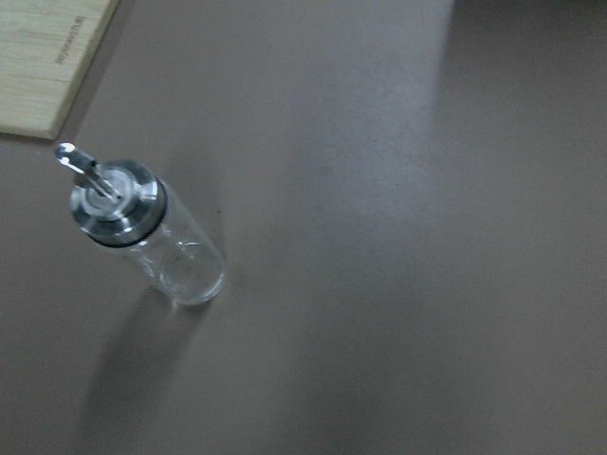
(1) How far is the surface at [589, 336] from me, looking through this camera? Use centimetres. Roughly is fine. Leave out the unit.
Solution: 37
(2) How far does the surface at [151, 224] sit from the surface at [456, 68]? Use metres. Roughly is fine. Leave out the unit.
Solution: 0.37
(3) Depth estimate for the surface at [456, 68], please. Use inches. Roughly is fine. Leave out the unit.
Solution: 19
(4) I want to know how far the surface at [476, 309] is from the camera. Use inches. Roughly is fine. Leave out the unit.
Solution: 15
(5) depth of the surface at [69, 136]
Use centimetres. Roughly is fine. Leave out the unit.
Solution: 47
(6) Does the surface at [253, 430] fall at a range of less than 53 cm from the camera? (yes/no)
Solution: yes
